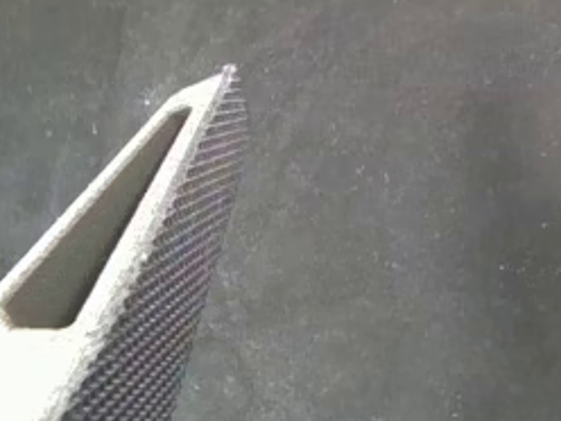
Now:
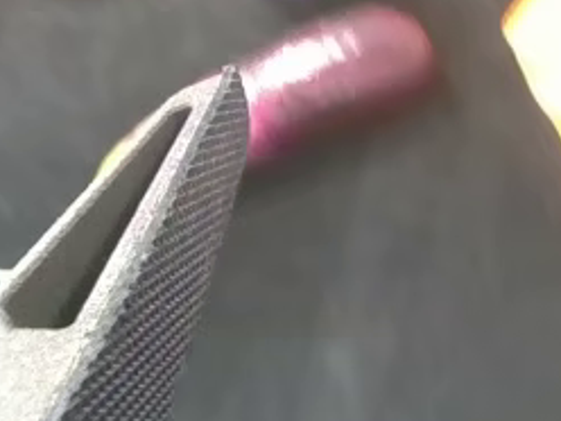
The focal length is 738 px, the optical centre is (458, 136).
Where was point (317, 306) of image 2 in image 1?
[117, 36]
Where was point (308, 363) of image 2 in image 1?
[110, 105]
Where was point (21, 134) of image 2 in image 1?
out of view
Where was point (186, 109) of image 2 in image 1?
on the gripper
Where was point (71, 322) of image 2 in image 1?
on the gripper
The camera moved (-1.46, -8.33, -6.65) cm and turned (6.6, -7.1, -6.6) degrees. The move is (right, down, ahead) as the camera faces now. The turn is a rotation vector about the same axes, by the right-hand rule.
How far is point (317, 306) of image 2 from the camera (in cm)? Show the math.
Same point in image 1: (117, 36)
Lens distortion: small
Without the rotation = (117, 36) rotated by (-6.6, 7.1, 6.6) degrees = (233, 93)
Disparity in y = 93 - 306 = -213 px
Pixels from centre = 93 - 136 = -43 px
Depth = (focal length * move down - pixels from centre * move ahead) / disparity = (738 * (-8.33) - (-43) * (-6.65)) / (-213) = (-6147.54 - 285.95) / (-213) = -6433.49 / (-213) = 30.2 cm
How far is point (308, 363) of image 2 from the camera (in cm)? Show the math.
Same point in image 1: (110, 105)
Lens distortion: small
Without the rotation = (110, 105) rotated by (-6.6, 7.1, 6.6) degrees = (217, 157)
Disparity in y = 157 - 363 = -206 px
Pixels from centre = 157 - 136 = 21 px
Depth = (focal length * move down - pixels from centre * move ahead) / disparity = (738 * (-8.33) - 21 * (-6.65)) / (-206) = (-6147.54 - (-139.65)) / (-206) = -6007.89 / (-206) = 29.2 cm
